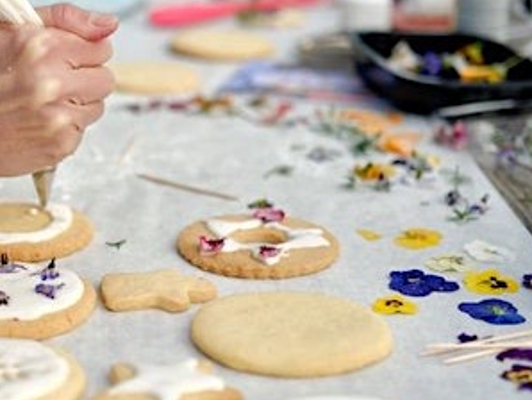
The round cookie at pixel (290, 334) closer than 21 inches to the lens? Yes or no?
No
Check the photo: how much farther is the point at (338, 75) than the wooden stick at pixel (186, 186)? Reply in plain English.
8.9 inches.
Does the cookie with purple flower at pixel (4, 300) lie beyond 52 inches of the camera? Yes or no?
No
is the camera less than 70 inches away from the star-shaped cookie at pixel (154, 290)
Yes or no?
Yes
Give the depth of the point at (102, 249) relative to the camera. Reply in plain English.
It's about 35.8 inches away.
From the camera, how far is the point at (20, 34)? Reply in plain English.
The depth is 33.8 inches.
